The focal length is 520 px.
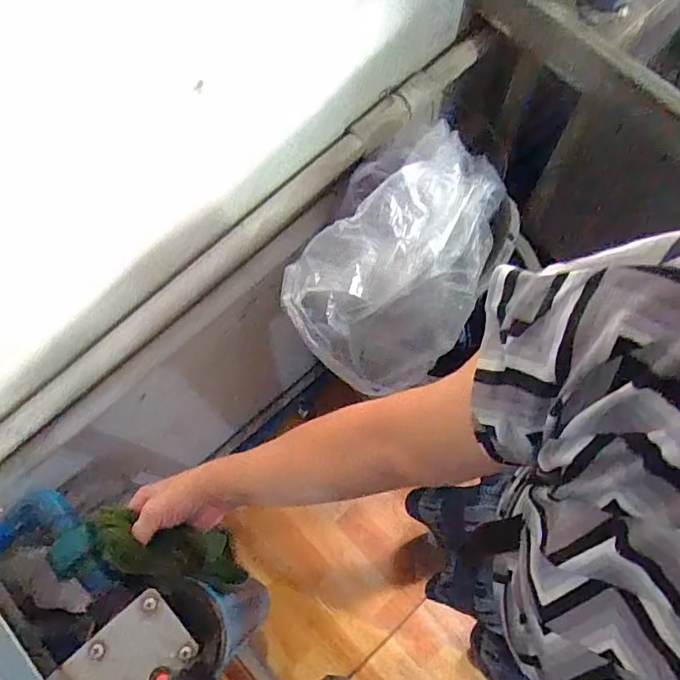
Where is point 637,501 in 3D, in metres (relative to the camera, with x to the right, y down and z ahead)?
(0.128, 0.070, 0.217)

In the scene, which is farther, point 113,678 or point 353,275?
point 353,275

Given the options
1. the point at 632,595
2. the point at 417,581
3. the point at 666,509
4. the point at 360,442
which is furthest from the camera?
the point at 417,581

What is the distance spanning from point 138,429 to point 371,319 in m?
0.70

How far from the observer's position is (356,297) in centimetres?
58.2

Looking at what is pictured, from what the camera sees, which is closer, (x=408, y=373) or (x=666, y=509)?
(x=666, y=509)

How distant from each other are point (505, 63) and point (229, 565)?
2.584ft

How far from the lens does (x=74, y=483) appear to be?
83.1 cm

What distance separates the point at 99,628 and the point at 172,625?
6.5cm

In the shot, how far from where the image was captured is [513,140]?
34.04 inches

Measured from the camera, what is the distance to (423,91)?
31.16 inches

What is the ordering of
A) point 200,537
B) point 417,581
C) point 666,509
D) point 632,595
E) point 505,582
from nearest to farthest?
point 666,509 → point 632,595 → point 505,582 → point 200,537 → point 417,581

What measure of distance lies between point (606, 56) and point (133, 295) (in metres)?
0.62

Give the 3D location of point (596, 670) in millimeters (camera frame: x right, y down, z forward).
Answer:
(138, 177, 263)

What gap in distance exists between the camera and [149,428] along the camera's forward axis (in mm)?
1123

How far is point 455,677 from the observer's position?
1.17m

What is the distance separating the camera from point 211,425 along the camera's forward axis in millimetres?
1220

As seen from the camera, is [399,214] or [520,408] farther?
[399,214]

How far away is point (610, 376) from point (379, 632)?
49.22 inches

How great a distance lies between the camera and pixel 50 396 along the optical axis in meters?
0.65

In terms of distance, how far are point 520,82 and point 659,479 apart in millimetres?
736

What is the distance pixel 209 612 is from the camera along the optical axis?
507 millimetres

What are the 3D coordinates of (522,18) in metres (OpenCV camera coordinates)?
(0.223, -0.390, 0.670)
